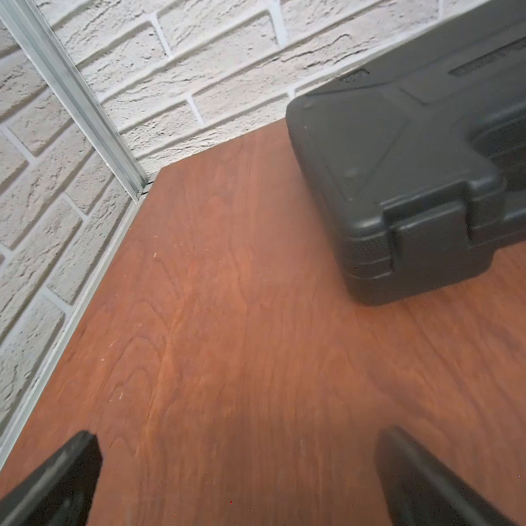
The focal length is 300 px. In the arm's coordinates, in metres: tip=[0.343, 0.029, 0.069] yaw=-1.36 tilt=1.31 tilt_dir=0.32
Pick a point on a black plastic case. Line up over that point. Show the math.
Black plastic case: at (494, 134)
Going straight down, the gripper lands at: (294, 487)
Gap right in the image ≈ 0.136 m
Gap up in the image ≈ 0.116 m
Image right, in the arm's axes = (cos(yaw), sin(yaw)) = (cos(-1.36), sin(-1.36)) = (0.209, -0.978)
Image up, in the arm's axes = (-sin(yaw), cos(yaw)) = (0.978, 0.209)
Move = gap right * image right + gap up * image up = 0.136 * (0.209, -0.978) + 0.116 * (0.978, 0.209) = (0.142, -0.109) m
Target = tip + move = (0.343, 0.029) + (0.142, -0.109) = (0.485, -0.080) m
Distance to move = sqrt(0.142^2 + (-0.109)^2) = 0.179 m
Already lined up (within 0.02 m)? 0.179 >= 0.02, so no
